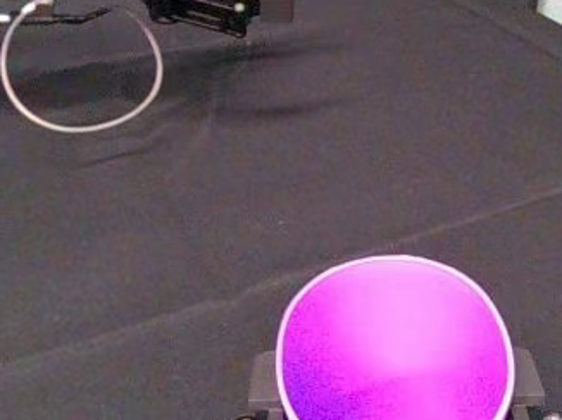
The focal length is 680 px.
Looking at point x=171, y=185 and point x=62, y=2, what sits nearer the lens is point x=171, y=185.
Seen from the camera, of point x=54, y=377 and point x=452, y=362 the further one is point x=54, y=377.
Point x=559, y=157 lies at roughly 37.8 cm from the camera.
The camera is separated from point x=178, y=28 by 56.5 cm.
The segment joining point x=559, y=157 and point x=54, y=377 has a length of 28.4 cm.
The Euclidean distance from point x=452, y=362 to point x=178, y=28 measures 45.7 cm.
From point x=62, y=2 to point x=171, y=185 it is 30.2 cm.
